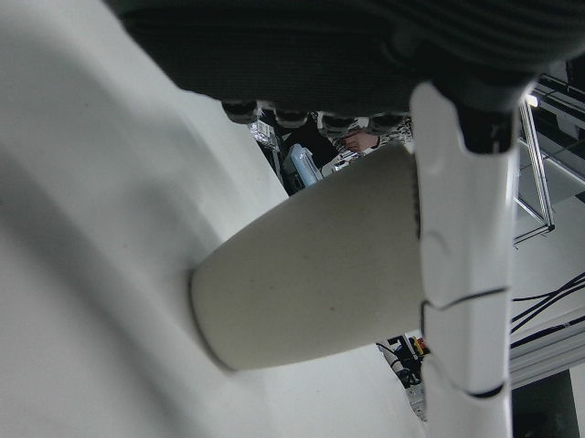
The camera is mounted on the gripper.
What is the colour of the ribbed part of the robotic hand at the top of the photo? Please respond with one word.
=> Black
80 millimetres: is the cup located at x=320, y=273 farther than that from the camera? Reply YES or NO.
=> YES
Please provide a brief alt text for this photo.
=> Robotic hand beside a cup on a pale surface
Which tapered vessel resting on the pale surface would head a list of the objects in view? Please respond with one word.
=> Cup
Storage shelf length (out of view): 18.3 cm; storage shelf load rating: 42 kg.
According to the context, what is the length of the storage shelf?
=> 18.3 cm
